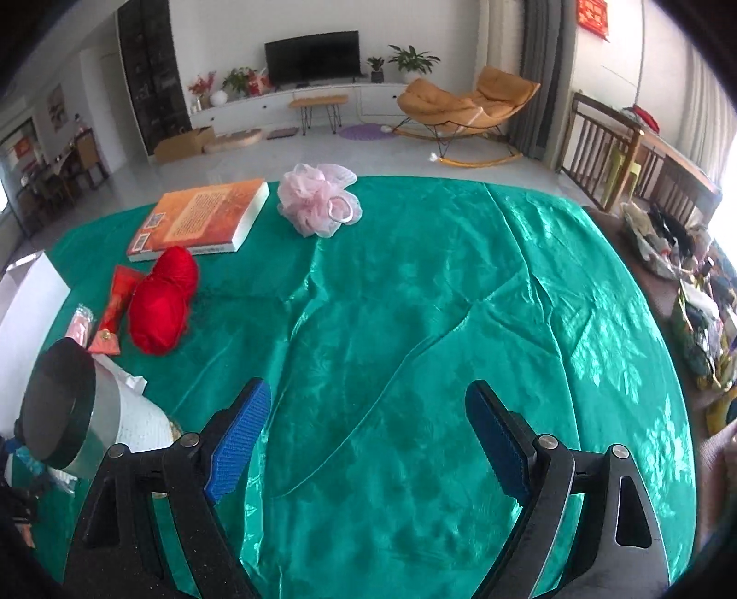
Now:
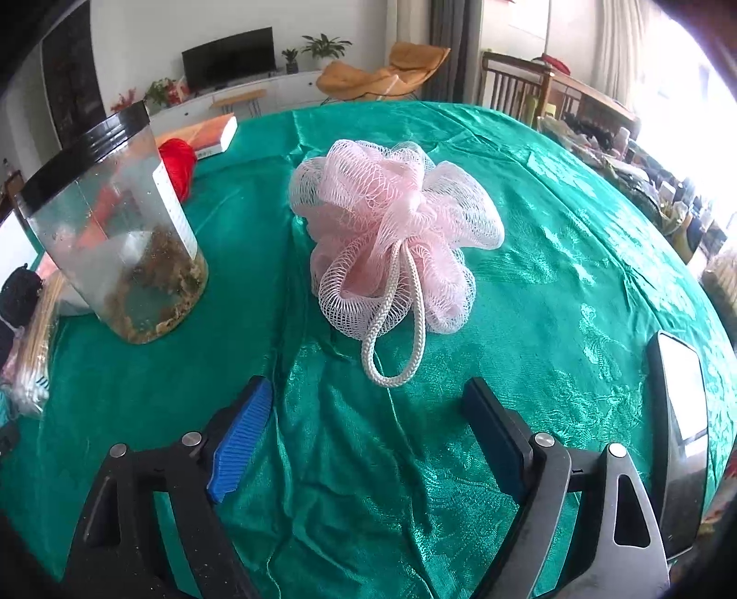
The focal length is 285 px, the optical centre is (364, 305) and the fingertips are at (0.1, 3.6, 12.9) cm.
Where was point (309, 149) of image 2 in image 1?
[312, 292]
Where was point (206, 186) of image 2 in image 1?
[204, 319]
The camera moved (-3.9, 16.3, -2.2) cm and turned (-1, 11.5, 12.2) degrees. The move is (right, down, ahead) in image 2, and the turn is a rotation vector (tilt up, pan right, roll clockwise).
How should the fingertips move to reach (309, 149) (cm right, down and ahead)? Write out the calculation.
Match in image 1: (312, 292)
Lens distortion: too large to triangulate
Estimated depth ~ 26.4 cm
Right of the camera ~ -5.8 cm
Down from the camera ~ -16.4 cm
From the fingertips = (right, down, depth) - fingertips = (-5.8, -16.4, 26.4) - (0.1, 3.6, 12.9) = (-5.9, -20.0, 13.5) cm
Between the fingers? no
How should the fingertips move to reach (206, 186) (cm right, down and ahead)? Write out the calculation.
Match in image 1: (204, 319)
Lens distortion: too large to triangulate
Estimated depth ~ 23.0 cm
Right of the camera ~ -15.5 cm
Down from the camera ~ -11.6 cm
From the fingertips = (right, down, depth) - fingertips = (-15.5, -11.6, 23.0) - (0.1, 3.6, 12.9) = (-15.6, -15.2, 10.1) cm
Between the fingers? no
